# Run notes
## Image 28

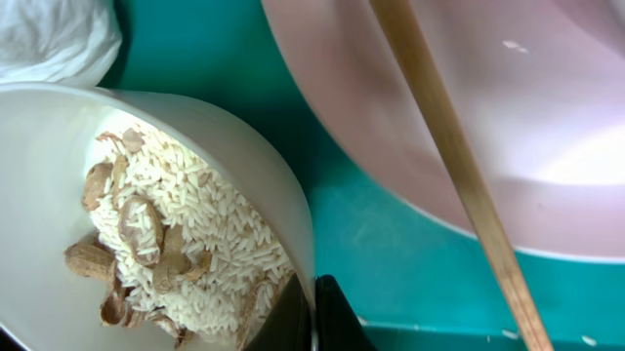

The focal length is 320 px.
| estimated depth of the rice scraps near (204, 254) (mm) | 114 |
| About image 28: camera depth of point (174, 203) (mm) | 110 |
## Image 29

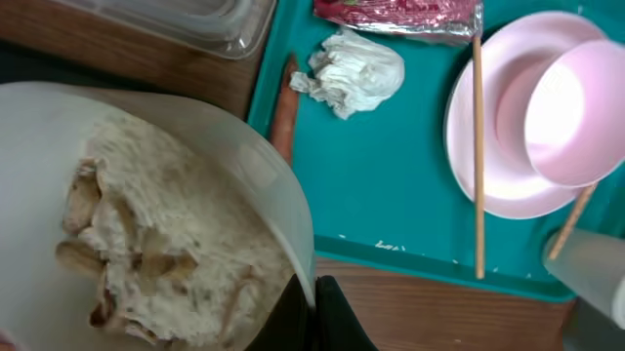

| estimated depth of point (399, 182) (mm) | 299 |
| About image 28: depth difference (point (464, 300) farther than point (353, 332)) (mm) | 73 |
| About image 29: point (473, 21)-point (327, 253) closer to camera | point (473, 21) |
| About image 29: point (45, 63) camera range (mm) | 231 |
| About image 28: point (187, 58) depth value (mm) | 105 |
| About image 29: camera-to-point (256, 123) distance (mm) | 251 |
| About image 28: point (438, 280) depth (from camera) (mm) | 131 |
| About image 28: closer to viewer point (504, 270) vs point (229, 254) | point (504, 270) |
